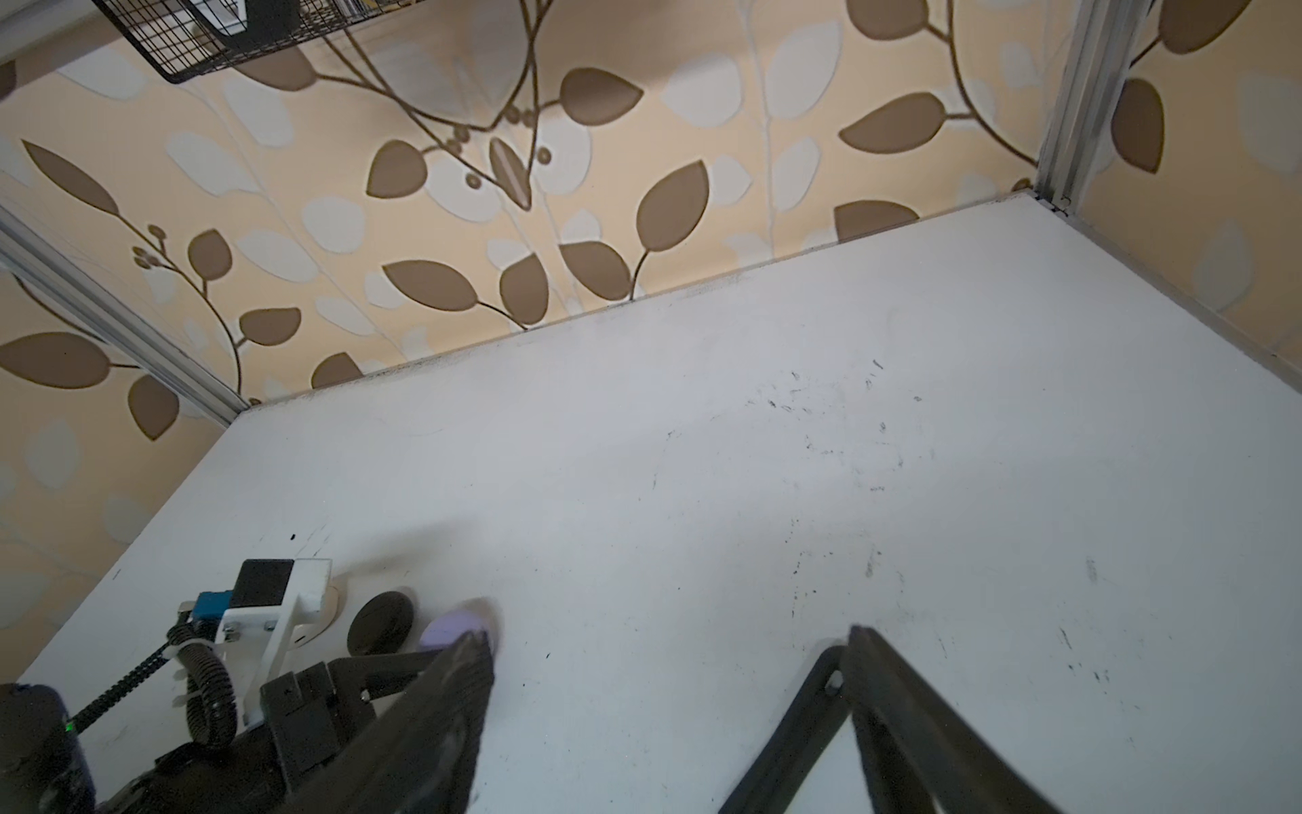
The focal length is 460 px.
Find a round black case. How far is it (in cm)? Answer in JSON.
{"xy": [381, 623], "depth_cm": 35.3}
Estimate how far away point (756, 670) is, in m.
0.28
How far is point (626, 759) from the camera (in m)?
0.27
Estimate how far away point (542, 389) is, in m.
0.52
